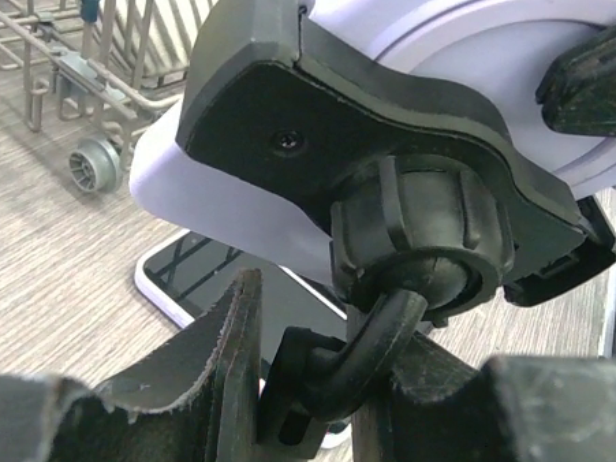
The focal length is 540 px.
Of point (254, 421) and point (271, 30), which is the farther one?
point (254, 421)

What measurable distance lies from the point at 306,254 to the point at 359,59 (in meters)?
0.051

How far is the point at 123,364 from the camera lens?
10.64 inches

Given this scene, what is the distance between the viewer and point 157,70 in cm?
33.5

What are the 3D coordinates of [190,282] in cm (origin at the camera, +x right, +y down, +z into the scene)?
(-6.7, 2.9, 30.7)

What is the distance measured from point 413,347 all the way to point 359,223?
0.025 meters

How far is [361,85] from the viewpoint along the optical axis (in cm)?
7.4

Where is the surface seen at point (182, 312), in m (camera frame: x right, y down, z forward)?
(-0.068, 0.044, 0.294)

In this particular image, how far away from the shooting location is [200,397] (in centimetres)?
6.5

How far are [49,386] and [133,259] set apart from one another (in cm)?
29.6

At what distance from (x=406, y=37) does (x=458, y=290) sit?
39 mm

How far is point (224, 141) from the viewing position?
80 mm

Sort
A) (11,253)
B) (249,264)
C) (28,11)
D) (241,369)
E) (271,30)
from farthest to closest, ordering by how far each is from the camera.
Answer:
(28,11) → (249,264) → (11,253) → (241,369) → (271,30)

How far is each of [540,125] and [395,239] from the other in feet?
0.122

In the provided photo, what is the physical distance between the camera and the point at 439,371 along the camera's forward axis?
3.16 inches

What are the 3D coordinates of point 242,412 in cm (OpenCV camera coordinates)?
(-1.1, 3.0, 8.9)

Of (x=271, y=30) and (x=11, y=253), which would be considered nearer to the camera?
(x=271, y=30)

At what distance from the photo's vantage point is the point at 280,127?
0.077 m

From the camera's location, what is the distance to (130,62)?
32.7cm

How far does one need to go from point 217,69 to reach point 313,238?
4.8 centimetres

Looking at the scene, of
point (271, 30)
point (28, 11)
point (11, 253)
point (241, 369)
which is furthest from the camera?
point (28, 11)

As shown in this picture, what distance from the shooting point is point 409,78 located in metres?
0.079

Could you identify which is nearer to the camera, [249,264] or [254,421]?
[254,421]
